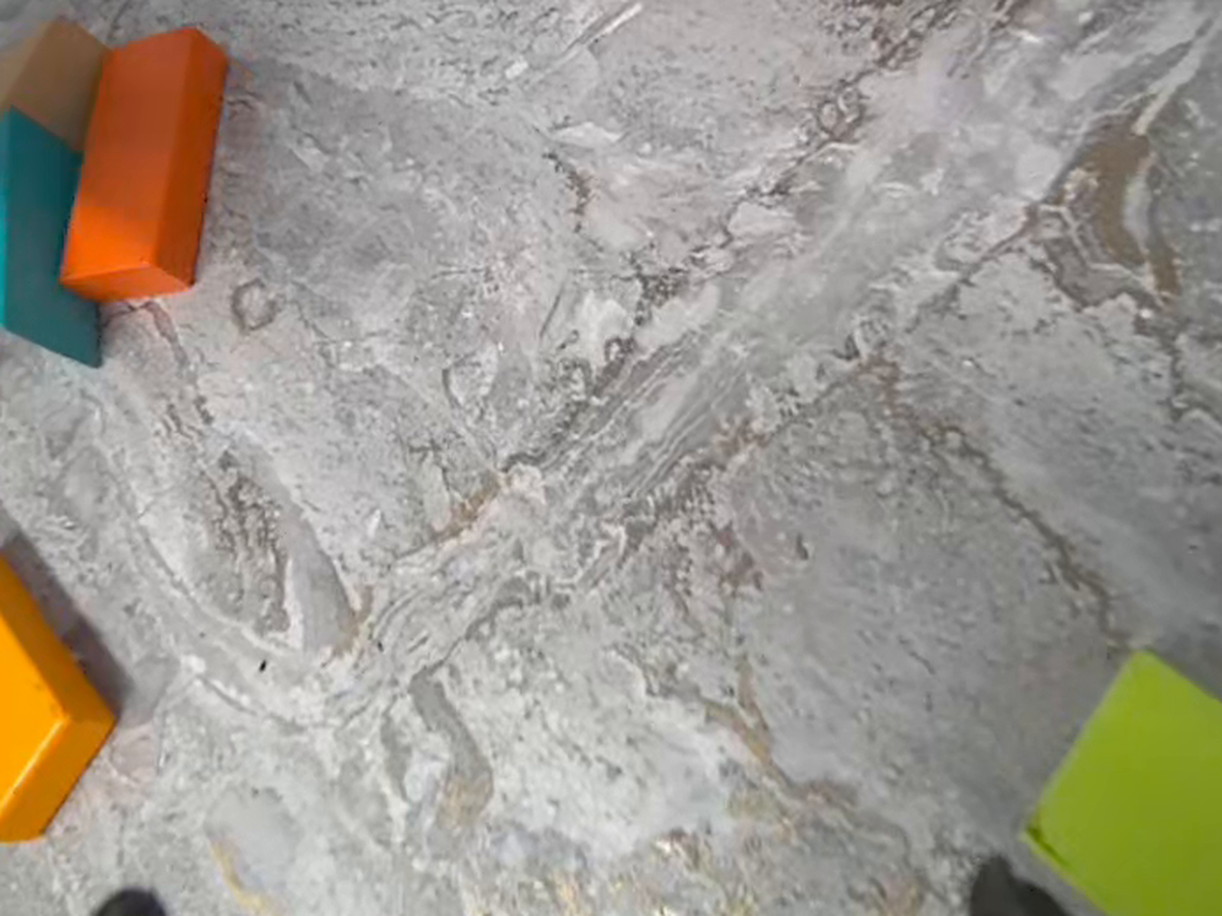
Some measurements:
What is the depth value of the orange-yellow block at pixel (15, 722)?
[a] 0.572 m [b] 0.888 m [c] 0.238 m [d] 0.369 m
[c]
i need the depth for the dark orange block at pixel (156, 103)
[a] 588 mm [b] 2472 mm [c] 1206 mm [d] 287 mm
[d]
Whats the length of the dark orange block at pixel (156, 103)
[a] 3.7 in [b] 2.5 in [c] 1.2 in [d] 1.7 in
[b]
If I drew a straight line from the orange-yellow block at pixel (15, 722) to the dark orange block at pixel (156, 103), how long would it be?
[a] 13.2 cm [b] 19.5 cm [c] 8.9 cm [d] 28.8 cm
[a]
